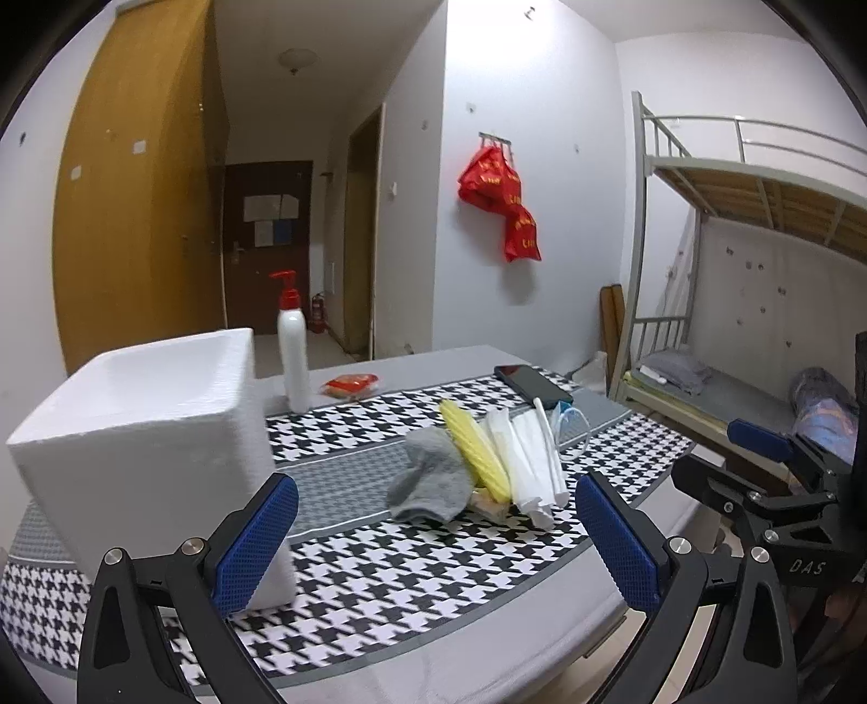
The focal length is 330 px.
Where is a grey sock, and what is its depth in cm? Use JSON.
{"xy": [430, 477], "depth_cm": 28.7}
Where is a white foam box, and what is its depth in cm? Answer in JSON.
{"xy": [157, 433], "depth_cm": 11.9}
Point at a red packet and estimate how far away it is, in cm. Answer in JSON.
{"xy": [349, 384], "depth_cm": 50.6}
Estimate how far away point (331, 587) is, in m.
0.206
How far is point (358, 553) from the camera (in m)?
0.242
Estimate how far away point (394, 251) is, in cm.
185.1
